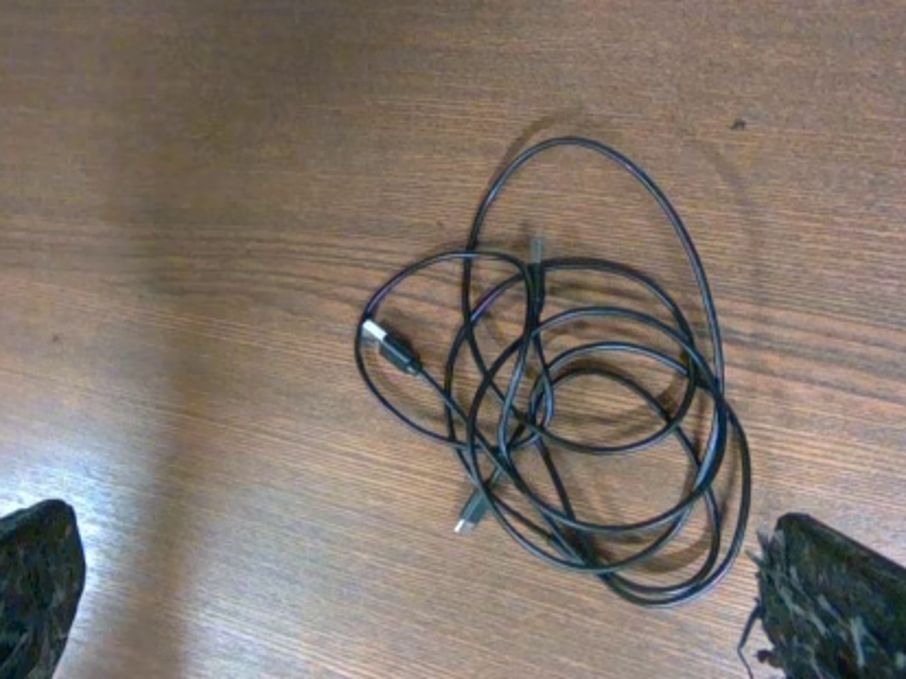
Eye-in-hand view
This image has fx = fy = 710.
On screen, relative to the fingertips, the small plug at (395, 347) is higher.
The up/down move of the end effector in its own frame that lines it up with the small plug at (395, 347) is 97 mm down.
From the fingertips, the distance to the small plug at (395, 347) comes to 245 mm.
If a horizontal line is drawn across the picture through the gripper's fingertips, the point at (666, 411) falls above it.
